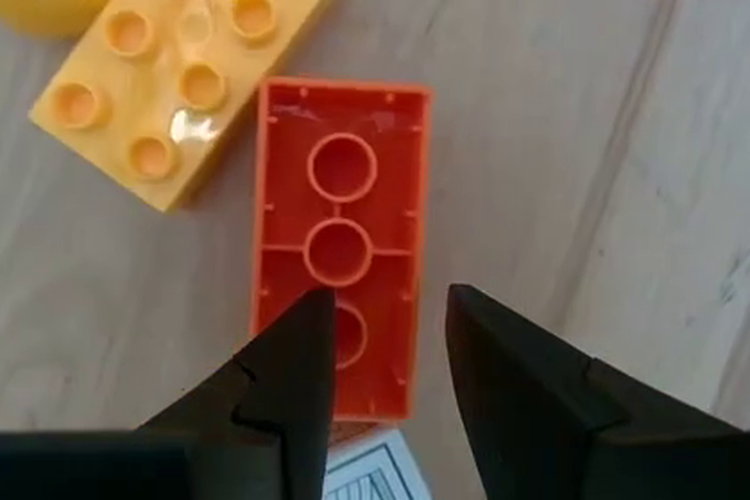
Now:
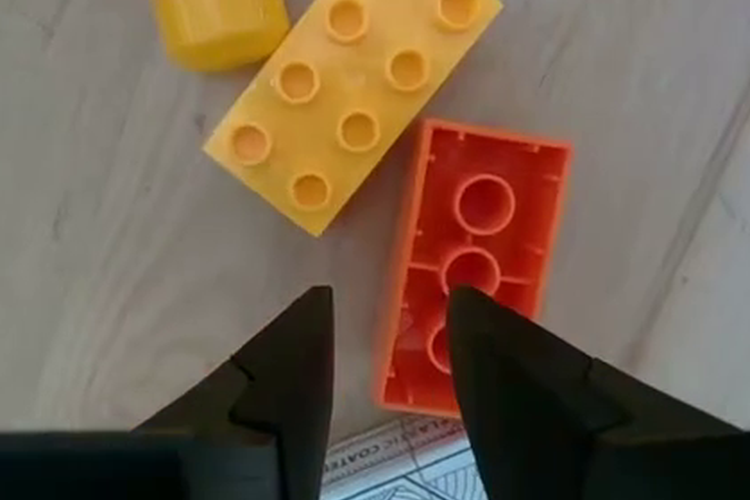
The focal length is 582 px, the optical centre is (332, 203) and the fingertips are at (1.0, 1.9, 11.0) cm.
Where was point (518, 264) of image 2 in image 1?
[395, 234]
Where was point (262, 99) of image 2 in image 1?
[89, 54]
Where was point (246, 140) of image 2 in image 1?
[72, 102]
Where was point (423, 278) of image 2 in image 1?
[281, 259]
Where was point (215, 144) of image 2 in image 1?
[39, 108]
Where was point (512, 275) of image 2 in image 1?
[387, 246]
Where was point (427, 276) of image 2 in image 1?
[286, 255]
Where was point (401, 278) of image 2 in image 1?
[256, 261]
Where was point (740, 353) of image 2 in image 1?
[673, 330]
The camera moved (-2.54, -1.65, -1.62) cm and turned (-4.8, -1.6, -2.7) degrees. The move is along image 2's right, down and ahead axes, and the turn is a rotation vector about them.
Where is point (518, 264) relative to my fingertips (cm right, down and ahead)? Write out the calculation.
Same point in image 1: (395, 234)
Lens distortion: small
Corrected for the turn = (395, 234) rotated by (4.8, 1.6, 2.7) degrees = (411, 189)
Shift in x = 411 - 518 = -107 px
Pixels from centre = 411 - 332 = 79 px
Depth = (focal length × move right - pixels from centre × move ahead) / shift = (582 × (-2.54) - 79 × (-1.62)) / (-107) = (-1478.28 - (-127.98)) / (-107) = -1350.3 / (-107) = 12.6 cm
Right of the camera = (x - centre x) × depth / focal length = (518 - 332) × 12.6 / 582 = 4.0 cm
Down from the camera = (y - centre y) × depth / focal length = (264 - 203) × 12.6 / 582 = 1.3 cm
Offset = (right, down, depth) - fingertips = (4.0, 1.3, 12.6) - (1.0, 1.9, 11.0) = (3.0, -0.6, 1.6) cm
Between the fingers? no
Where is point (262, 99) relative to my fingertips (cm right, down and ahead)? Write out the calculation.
Same point in image 1: (89, 54)
Lens distortion: small
Corrected for the turn = (89, 54) rotated by (4.8, 1.6, 2.7) degrees = (110, -8)
Shift in x = 110 - 262 = -152 px
Pixels from centre = 110 - 332 = -222 px
Depth = (focal length × move right - pixels from centre × move ahead) / shift = (582 × (-2.54) - (-222) × (-1.62)) / (-152) = (-1478.28 - 359.64) / (-152) = -1837.92 / (-152) = 12.1 cm
Right of the camera = (x - centre x) × depth / focal length = (262 - 332) × 12.1 / 582 = -1.5 cm
Down from the camera = (y - centre y) × depth / focal length = (99 - 203) × 12.1 / 582 = -2.2 cm
Offset = (right, down, depth) - fingertips = (-1.5, -2.2, 12.1) - (1.0, 1.9, 11.0) = (-2.5, -4.1, 1.1) cm
Between the fingers? no
